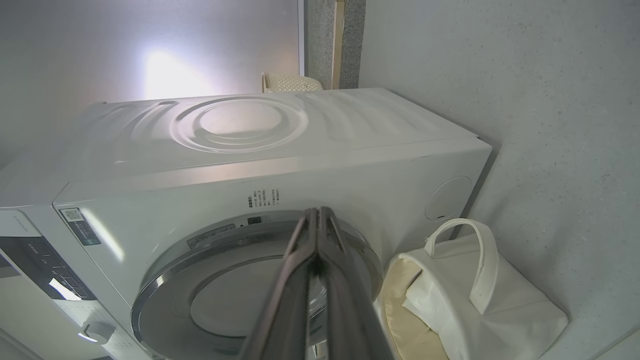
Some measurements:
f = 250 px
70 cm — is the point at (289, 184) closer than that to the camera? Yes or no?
yes
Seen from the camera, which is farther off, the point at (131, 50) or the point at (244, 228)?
the point at (131, 50)
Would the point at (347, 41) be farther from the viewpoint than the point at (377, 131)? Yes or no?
yes
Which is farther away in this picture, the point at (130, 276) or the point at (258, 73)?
the point at (258, 73)
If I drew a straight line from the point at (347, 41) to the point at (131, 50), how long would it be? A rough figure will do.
80 cm
